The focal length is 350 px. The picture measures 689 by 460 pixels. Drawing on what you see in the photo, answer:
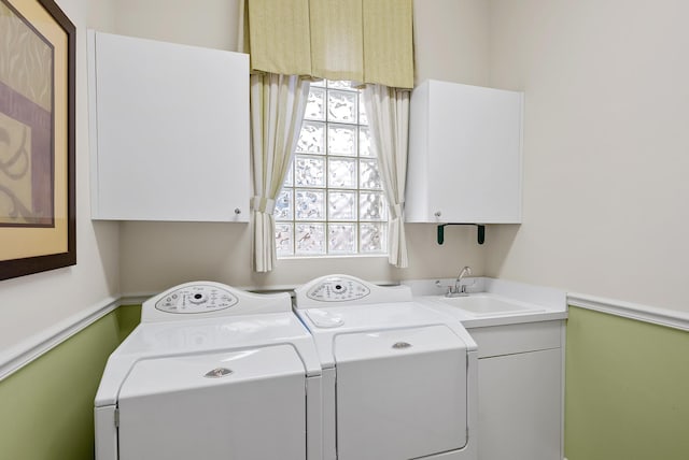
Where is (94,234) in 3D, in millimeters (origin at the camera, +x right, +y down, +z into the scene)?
(-1083, 21, 1536)

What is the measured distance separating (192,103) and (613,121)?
6.58 feet

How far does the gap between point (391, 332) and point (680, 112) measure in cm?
150

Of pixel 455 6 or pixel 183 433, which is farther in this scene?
pixel 455 6

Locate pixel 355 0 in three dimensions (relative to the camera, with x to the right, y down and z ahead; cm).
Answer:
(7, -139, 215)

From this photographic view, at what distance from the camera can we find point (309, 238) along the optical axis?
2271mm

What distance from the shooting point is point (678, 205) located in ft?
4.80

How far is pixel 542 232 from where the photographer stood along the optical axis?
6.95ft

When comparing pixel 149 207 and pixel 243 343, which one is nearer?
pixel 243 343

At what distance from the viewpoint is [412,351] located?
4.67 ft

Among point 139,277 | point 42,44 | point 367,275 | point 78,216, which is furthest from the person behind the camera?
point 367,275

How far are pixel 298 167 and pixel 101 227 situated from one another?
1.10 m

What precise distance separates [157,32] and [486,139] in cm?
195

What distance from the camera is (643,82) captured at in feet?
5.21

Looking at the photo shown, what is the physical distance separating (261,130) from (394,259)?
1102mm

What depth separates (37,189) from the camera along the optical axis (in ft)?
3.39

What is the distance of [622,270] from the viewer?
1675 mm

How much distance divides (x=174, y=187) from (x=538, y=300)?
6.84 ft

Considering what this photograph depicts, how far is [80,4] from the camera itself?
140 centimetres

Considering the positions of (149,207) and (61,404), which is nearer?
(61,404)

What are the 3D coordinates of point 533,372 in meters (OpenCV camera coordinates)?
(1.02, 0.77, 1.92)

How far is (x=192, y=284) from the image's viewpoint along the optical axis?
1.75 meters

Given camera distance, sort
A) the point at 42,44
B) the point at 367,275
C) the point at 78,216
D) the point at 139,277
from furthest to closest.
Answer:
the point at 367,275 > the point at 139,277 > the point at 78,216 > the point at 42,44
